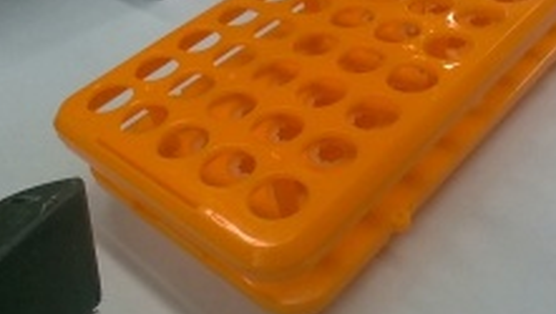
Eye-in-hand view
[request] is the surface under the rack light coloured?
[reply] yes, it's a pale whitish grey.
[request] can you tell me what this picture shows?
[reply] an orange plastic rack with rows of round holes sits on a pale surface, with a dark object poking in at the left edge.
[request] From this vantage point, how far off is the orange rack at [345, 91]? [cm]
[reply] 19.3 centimeters
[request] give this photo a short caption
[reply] orange rack with round holes
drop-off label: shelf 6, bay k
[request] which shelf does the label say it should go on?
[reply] shelf 6
